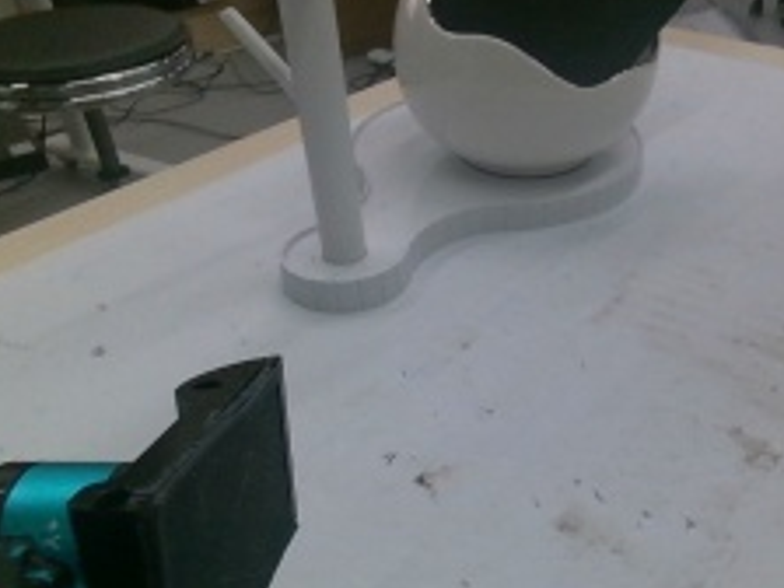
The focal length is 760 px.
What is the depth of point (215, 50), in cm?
266.1
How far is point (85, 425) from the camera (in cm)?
27.3
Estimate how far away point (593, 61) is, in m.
0.359
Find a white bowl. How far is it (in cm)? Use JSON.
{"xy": [526, 124], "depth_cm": 36.0}
